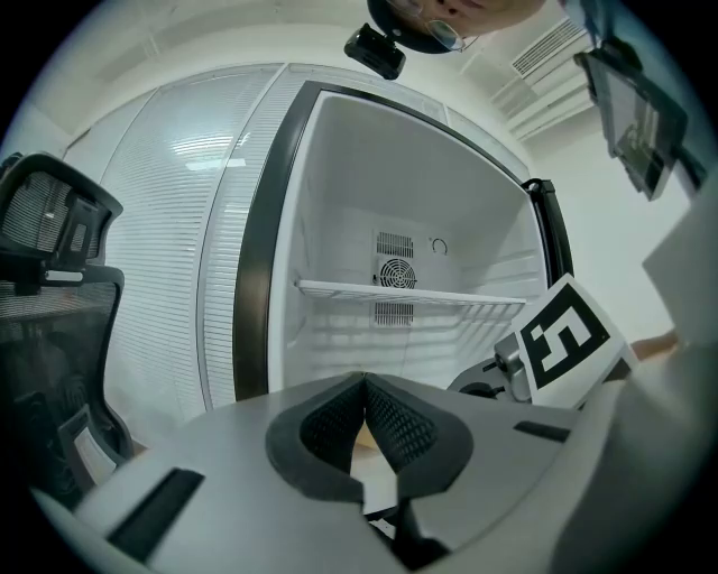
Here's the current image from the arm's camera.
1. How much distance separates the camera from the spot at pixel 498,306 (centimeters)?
Approx. 28.9 centimeters
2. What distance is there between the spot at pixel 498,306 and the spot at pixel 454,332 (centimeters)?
Approx. 12.8 centimeters
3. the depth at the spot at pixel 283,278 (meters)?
Approx. 0.093 meters
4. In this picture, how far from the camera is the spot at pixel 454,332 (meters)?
Approx. 0.384 meters
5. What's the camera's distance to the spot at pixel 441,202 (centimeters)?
Approx. 28.9 centimeters
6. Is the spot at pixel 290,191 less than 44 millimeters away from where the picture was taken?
No
